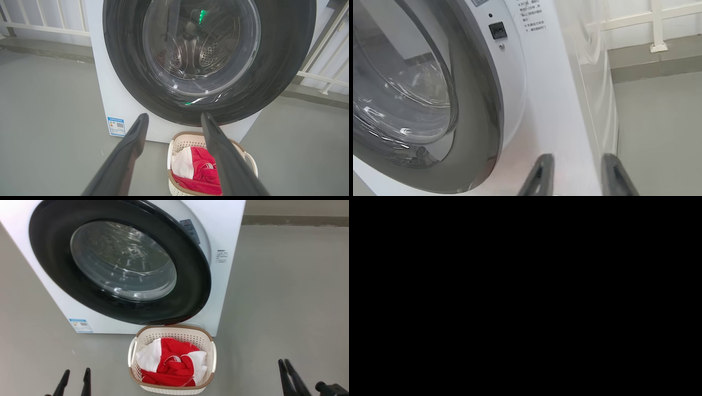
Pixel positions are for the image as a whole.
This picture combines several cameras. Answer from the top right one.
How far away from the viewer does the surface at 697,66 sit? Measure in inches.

44.3 inches.

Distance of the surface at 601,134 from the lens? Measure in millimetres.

599 millimetres.

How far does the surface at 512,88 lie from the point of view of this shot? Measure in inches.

18.9 inches.

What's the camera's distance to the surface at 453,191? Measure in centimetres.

54.4 centimetres.

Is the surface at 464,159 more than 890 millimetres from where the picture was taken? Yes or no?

No.

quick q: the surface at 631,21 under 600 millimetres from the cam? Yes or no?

No.

